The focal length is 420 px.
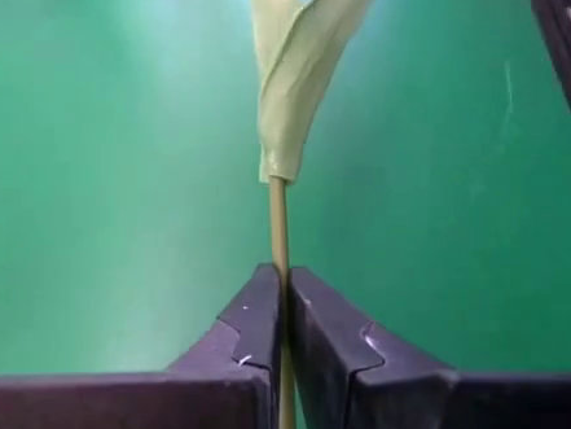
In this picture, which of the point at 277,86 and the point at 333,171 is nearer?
the point at 277,86

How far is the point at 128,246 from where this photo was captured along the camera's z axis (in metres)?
0.182

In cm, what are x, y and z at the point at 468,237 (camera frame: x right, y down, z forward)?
(7.7, 1.0, 18.7)

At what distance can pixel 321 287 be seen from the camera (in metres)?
0.092

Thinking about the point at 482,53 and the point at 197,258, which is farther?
the point at 482,53

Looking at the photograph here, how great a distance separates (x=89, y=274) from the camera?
0.177 m

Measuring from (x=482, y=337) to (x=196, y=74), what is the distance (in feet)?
0.602

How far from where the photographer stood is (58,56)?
0.228 metres

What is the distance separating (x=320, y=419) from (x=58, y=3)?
0.281 meters

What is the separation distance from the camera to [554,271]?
0.182 m

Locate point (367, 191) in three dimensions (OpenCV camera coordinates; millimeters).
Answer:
(36, -11, 196)

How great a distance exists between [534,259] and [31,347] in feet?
0.696

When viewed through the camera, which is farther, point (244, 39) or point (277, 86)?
point (244, 39)

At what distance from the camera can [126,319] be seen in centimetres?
16.9

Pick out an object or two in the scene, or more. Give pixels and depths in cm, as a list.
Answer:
- thin green stem (279, 231): 10.7 cm

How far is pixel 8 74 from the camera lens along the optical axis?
223 millimetres

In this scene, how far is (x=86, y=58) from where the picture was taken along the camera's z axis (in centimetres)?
22.7

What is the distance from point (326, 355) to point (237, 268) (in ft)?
0.370
